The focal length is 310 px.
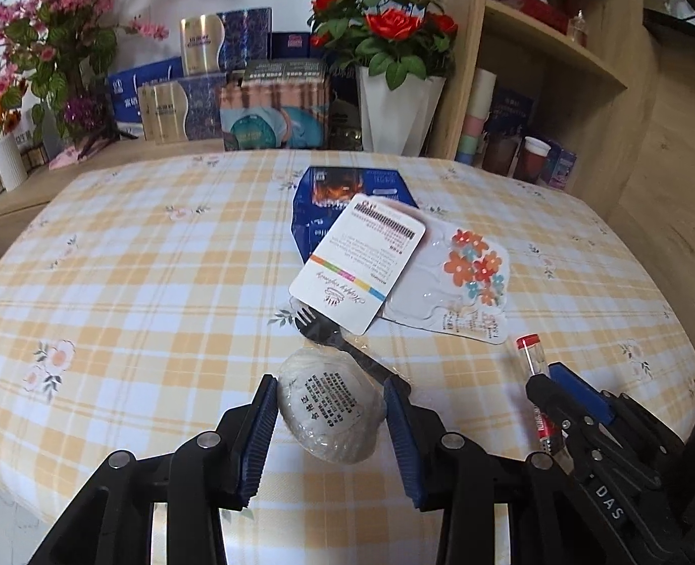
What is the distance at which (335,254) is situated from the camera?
25.0cm

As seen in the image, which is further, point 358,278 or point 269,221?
point 269,221

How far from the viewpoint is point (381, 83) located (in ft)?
1.522

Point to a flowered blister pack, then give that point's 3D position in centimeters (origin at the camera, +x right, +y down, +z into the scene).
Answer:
[462,279], at (10.6, -0.3, 27.3)

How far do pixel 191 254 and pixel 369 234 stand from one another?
0.182m

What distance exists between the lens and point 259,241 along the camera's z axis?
313mm

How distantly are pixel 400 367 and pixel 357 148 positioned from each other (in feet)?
1.741

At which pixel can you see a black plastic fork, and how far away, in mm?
(336,337), 232 mm

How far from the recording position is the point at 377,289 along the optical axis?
0.243 meters

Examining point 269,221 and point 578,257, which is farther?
point 578,257

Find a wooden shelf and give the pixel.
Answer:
[554, 67]

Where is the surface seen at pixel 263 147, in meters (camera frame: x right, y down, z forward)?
(-0.152, -0.254, 0.526)

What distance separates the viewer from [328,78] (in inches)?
22.01

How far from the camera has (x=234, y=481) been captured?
0.058 meters

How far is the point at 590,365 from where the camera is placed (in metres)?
0.238

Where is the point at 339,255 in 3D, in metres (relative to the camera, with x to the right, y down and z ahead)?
(-0.007, -0.021, 0.250)

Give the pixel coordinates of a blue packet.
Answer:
(346, 193)

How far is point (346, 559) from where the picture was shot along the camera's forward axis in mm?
123

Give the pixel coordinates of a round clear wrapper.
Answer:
(328, 412)

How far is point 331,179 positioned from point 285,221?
0.078 m

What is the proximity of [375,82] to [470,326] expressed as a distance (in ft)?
1.478

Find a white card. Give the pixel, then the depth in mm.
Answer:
(361, 264), 246 mm

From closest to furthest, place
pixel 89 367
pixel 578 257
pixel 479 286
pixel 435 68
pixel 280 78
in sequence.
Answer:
pixel 89 367 → pixel 479 286 → pixel 578 257 → pixel 435 68 → pixel 280 78
